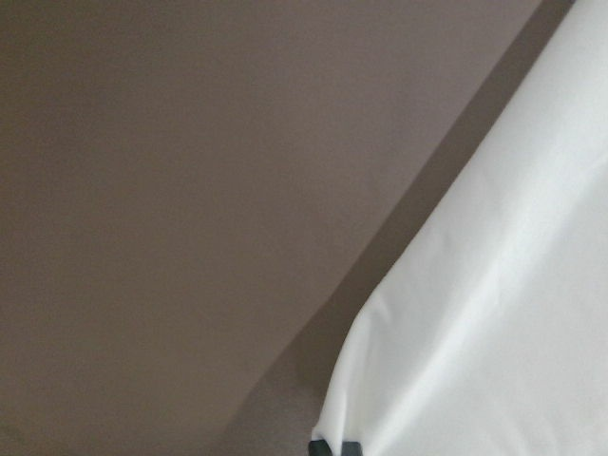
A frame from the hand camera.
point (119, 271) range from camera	17.8 cm
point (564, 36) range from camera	18.7 cm
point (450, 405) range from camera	18.2 cm
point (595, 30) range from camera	18.6 cm
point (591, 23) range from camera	18.6 cm
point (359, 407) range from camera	16.3 cm
